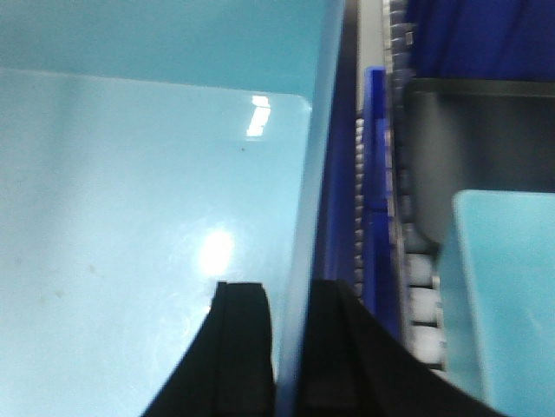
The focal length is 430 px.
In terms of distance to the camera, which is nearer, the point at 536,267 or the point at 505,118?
the point at 536,267

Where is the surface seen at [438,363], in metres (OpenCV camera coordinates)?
(0.129, 0.136, 0.347)

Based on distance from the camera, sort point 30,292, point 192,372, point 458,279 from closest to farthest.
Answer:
point 192,372 < point 30,292 < point 458,279

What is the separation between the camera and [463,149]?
464 millimetres

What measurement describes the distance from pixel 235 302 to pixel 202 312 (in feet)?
0.37

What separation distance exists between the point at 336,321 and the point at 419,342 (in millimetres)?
298

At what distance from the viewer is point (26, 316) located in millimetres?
197

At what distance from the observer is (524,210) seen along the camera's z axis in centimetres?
30.3

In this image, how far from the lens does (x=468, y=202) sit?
0.29 meters

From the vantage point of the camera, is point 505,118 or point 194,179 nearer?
point 194,179

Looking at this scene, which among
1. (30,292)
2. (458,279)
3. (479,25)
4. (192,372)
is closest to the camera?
(192,372)

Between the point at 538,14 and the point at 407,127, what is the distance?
0.16m

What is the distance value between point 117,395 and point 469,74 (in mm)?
486

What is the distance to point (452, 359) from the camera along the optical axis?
1.035ft

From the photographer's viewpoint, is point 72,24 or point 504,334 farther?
point 504,334

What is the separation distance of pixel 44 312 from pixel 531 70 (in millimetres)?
522

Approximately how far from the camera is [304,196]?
0.12m

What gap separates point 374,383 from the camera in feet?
0.23

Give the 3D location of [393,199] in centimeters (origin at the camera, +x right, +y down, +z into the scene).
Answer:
(11.6, 0.5, 42.9)

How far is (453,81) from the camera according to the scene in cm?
51.0

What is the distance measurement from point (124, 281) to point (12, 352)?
0.183 ft

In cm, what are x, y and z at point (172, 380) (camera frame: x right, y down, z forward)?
(-1.9, 3.3, 7.7)

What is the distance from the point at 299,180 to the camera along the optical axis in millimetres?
234
